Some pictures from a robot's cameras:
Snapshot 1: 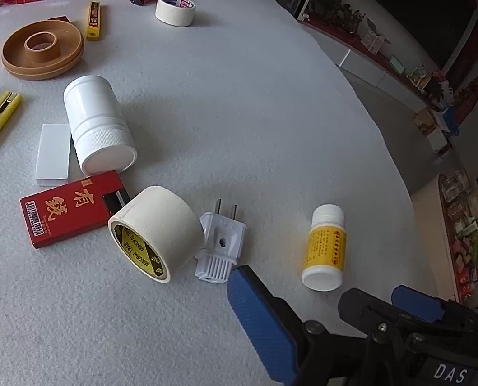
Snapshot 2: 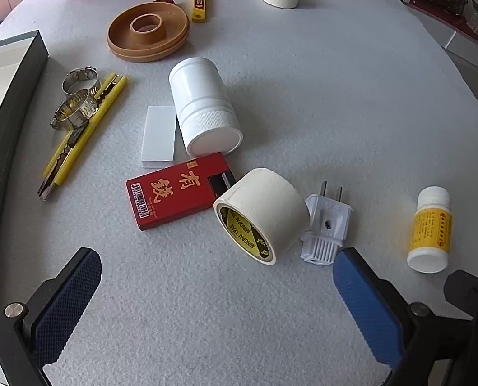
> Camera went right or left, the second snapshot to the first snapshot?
Right
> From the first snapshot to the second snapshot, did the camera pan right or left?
Left
